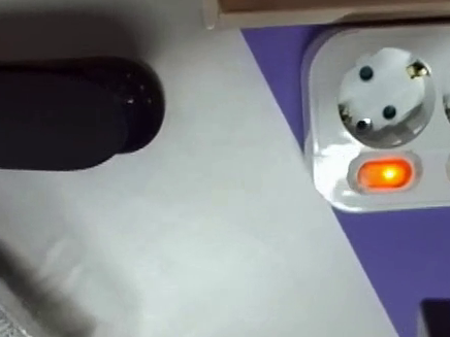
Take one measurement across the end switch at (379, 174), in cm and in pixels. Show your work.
Actual size ~ 2.3 cm
Opposite edges: (356, 174), (413, 174)
Size in the image = 413 - 356 = 57 px
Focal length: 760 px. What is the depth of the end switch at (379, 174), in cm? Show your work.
Distance from the camera = focal length * actual size / size in the image = 760 * 2.3 / 57 = 30.7 cm
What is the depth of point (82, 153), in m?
0.273
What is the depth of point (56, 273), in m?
0.344
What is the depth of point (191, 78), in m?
0.323
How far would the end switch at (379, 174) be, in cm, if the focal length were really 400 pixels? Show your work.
Distance from the camera = focal length * actual size / size in the image = 400 * 2.3 / 57 = 16.1 cm
